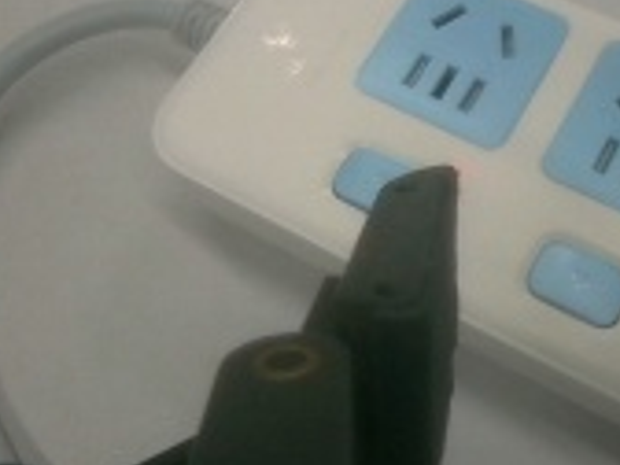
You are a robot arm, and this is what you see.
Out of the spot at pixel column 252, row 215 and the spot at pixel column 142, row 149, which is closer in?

spot at pixel column 252, row 215

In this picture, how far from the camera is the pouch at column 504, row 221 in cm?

no pouch visible

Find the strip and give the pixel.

column 603, row 186

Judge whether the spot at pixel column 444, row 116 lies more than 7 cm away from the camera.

yes

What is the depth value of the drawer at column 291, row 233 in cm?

no drawer in this image

